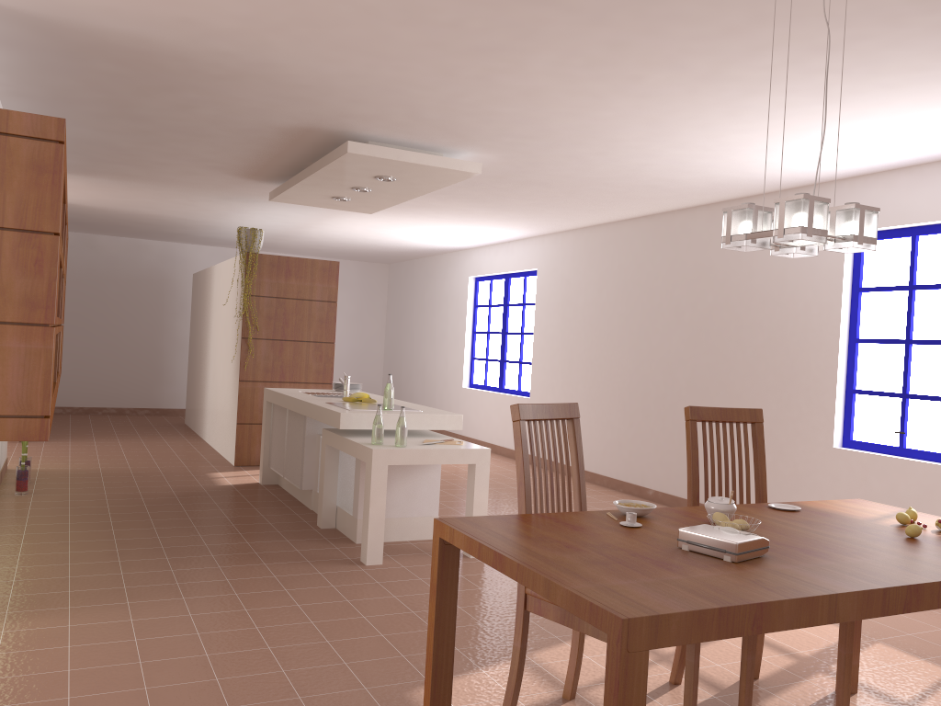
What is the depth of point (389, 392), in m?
5.253
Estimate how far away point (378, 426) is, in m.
4.687
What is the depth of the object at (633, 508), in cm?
257.3
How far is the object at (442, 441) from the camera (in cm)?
498.0
